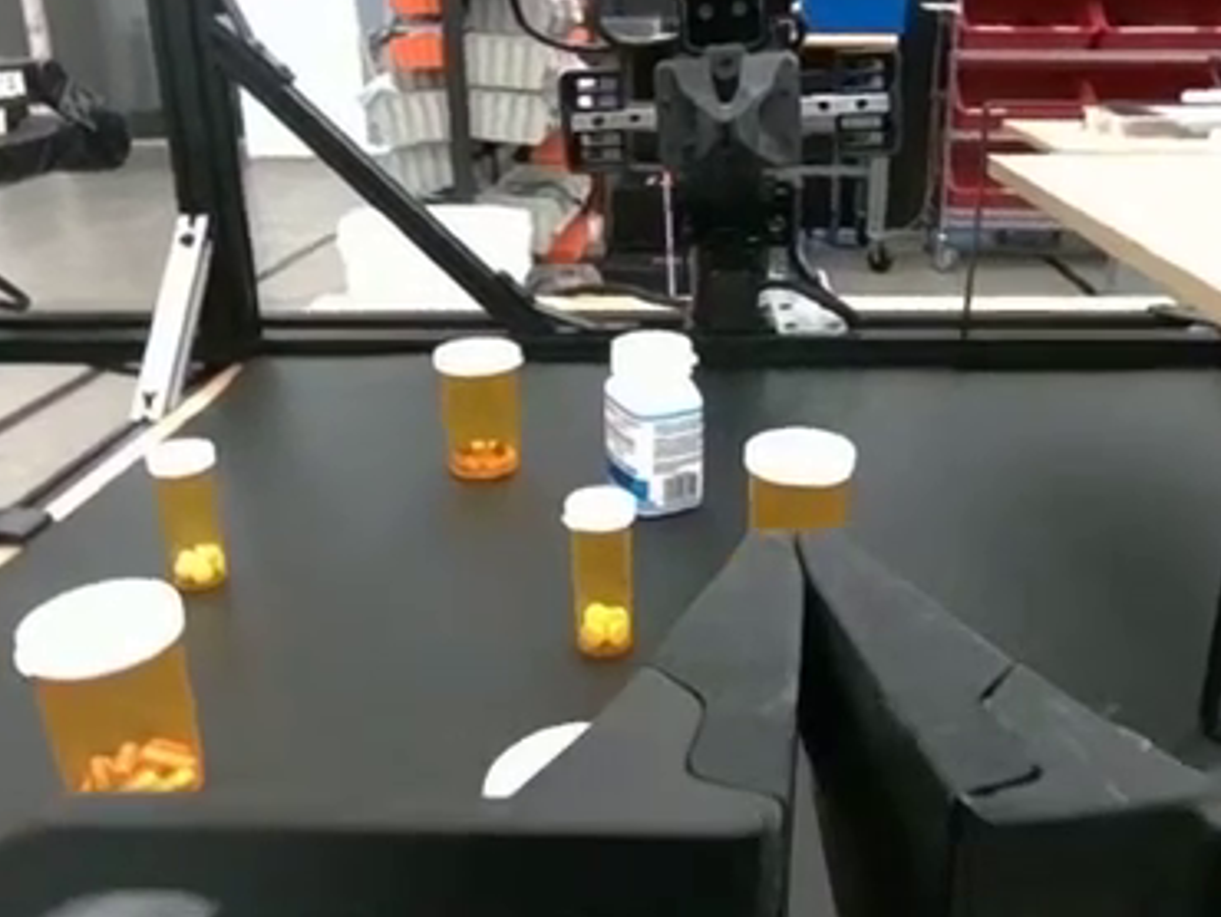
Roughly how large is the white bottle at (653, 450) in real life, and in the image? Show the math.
Real span ~ 9.1 cm
Edges: (653, 331), (653, 516)
Apparent span = 516 - 331 = 185 px
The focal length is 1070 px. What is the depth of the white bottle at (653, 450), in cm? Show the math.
Depth = focal length * real span / apparent span = 1070 * 9.1 / 185 = 52.6 cm
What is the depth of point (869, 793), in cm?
7.6
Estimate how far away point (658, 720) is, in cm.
6.5
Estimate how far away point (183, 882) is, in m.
0.035
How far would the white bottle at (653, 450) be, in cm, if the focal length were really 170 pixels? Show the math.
Depth = focal length * real span / apparent span = 170 * 9.1 / 185 = 8.4 cm
